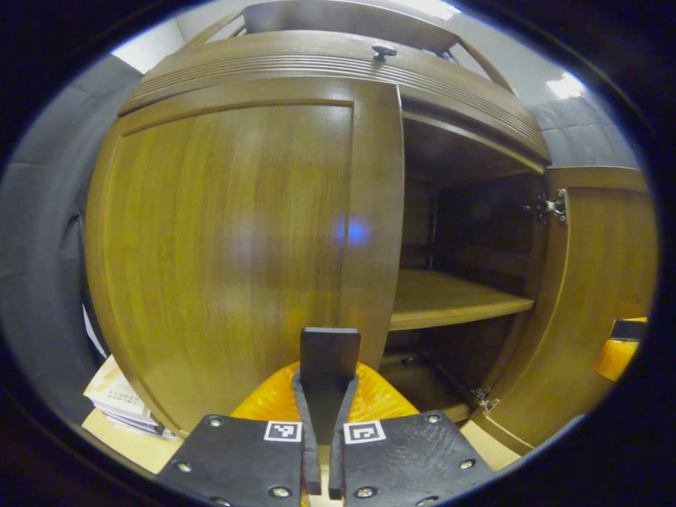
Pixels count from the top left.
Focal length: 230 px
Ranking the bare wooden shelf located at (450,299) and the spot at pixel (198,274) by depth, the farther comes out as the bare wooden shelf located at (450,299).
The distance from the camera to the spot at pixel (228,224) comes out to 147 millimetres.
The range from the camera to the spot at pixel (287,331) is 161 millimetres.
Between the dark flat handle located at (329,348) and the spot at pixel (355,298), the object deeper in the scene is the spot at pixel (355,298).
Along the camera's viewing axis, the spot at pixel (344,189) is 152 millimetres out.
The actual distance between the dark flat handle located at (329,348) and the spot at pixel (344,189) is close to 119 millimetres.
